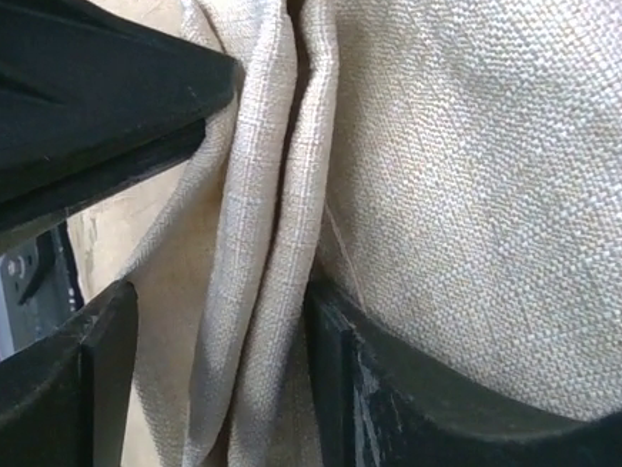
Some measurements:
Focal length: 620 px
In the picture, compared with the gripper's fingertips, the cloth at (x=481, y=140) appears higher.
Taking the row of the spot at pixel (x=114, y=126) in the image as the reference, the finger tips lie below it.
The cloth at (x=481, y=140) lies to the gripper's right.
